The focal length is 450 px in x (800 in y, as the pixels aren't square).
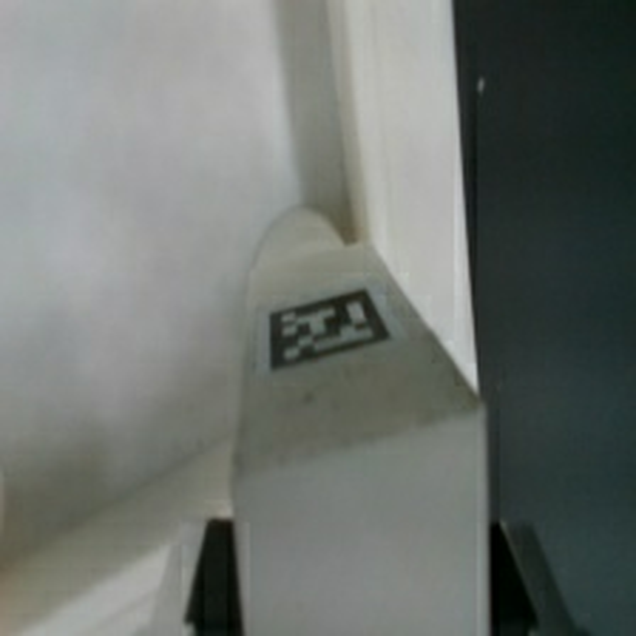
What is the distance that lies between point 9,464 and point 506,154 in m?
0.172

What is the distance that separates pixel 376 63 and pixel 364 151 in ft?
0.041

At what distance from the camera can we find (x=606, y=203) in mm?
166

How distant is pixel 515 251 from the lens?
0.532 ft

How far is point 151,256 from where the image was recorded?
13.8 cm

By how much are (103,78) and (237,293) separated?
5.1 centimetres

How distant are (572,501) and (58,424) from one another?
7.59 inches

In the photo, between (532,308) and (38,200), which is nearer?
(38,200)

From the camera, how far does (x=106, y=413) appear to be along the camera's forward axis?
0.470ft

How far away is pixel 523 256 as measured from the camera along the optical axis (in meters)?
0.163

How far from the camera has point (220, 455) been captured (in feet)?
0.478

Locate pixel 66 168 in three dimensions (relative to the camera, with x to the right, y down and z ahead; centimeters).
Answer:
(-7.4, -2.3, 13.0)

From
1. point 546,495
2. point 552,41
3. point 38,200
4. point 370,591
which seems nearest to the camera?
point 370,591

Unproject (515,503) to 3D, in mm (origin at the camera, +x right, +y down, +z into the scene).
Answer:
(78, 43, 181)

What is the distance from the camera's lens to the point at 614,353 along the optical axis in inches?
6.99

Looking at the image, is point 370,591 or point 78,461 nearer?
point 370,591

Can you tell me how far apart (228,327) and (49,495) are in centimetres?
6.4

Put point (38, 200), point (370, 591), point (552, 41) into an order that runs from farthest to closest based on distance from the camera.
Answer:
point (552, 41), point (38, 200), point (370, 591)

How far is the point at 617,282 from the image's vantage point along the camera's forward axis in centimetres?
17.2

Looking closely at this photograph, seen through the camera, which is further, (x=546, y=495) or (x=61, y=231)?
(x=546, y=495)

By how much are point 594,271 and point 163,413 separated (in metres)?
0.158

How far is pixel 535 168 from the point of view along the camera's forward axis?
0.519 ft

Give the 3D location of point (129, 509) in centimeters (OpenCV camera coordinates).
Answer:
(-6.0, 3.5, 14.1)
